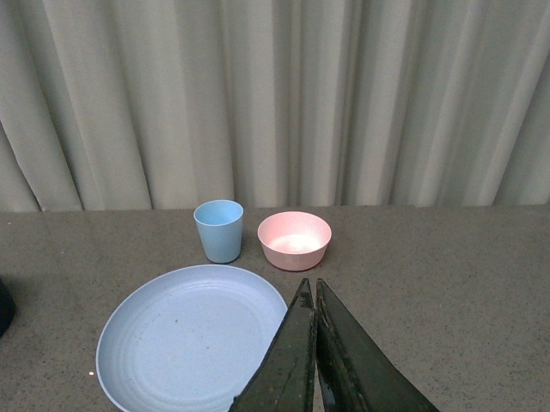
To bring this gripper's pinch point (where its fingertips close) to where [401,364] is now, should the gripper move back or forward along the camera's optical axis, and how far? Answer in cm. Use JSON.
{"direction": "forward", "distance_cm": 29.5}

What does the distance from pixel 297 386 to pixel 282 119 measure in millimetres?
611

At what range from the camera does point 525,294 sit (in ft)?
1.61

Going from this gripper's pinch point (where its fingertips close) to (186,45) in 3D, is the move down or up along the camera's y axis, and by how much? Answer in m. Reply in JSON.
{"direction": "up", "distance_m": 0.288}

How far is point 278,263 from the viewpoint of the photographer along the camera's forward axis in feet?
1.76

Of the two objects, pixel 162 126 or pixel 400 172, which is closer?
pixel 162 126

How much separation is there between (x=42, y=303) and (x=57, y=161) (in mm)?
298

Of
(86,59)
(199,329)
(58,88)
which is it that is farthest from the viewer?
(58,88)

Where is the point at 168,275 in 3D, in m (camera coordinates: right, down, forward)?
(-0.153, 0.093, 0.488)

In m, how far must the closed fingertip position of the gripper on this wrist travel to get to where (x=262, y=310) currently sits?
0.37

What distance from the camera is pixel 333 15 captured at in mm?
547

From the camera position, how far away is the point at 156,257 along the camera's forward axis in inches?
22.61

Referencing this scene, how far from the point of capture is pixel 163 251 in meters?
0.59

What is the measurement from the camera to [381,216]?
69.0 centimetres

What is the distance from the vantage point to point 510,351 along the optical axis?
409 millimetres

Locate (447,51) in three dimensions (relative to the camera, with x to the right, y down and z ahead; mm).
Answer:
(295, -274, 583)

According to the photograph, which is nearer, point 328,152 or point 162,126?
point 162,126

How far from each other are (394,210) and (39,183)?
71.9 centimetres

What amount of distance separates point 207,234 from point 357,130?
363mm

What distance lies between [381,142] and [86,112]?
0.54 meters

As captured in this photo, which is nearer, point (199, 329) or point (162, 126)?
point (199, 329)

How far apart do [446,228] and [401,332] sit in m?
0.29

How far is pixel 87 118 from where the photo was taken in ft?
1.95

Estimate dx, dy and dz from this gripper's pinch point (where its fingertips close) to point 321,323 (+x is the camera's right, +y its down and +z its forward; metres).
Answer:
(0.003, 0.005, -0.017)

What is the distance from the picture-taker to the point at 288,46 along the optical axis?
1.923 feet

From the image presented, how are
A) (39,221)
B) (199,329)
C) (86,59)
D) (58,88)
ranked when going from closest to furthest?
(199,329), (86,59), (58,88), (39,221)

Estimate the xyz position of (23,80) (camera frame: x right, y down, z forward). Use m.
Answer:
(-0.423, -0.219, 0.570)
